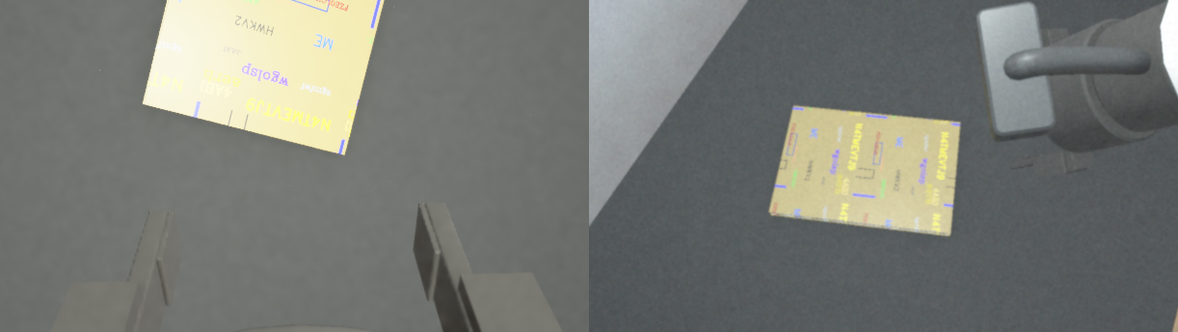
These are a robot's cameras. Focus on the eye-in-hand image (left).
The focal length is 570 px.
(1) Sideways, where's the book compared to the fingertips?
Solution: left by 1.1 cm
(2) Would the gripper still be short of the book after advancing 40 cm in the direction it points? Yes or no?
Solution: no
